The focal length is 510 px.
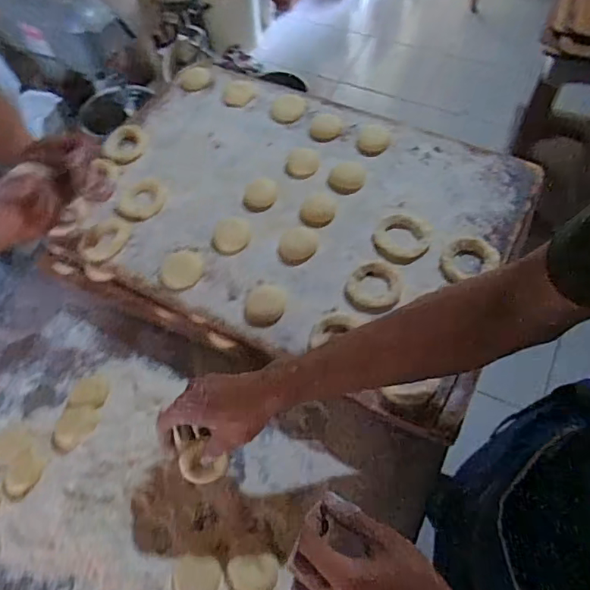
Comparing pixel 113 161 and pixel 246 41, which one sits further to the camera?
pixel 246 41

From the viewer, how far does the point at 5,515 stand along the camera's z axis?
1.767 feet

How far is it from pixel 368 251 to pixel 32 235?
15.42 inches

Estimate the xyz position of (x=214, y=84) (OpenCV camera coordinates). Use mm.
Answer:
(-130, -343, 827)

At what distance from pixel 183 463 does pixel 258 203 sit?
345 millimetres

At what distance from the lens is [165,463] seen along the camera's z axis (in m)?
0.558

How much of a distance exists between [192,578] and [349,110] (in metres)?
0.657

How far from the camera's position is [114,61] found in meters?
1.596

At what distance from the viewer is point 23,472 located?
0.559 meters

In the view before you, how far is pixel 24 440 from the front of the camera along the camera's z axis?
1.903 ft

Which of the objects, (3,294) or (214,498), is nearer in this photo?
(214,498)

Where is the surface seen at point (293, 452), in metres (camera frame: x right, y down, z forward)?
(-0.001, 0.177, 0.572)

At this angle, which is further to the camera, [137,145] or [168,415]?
[137,145]

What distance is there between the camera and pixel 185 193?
0.711m

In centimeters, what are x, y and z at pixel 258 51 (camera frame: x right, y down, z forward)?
(-17.3, -114.5, 239.2)

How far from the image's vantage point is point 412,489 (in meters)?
0.540

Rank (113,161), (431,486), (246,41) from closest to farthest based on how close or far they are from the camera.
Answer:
1. (431,486)
2. (113,161)
3. (246,41)

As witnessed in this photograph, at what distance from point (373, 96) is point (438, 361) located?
7.429 ft

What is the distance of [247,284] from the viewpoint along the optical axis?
2.037 ft

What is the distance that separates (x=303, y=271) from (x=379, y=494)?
0.270m

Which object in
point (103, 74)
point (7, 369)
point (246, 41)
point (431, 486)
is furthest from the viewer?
point (246, 41)

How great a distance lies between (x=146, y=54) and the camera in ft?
6.133

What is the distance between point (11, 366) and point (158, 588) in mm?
329
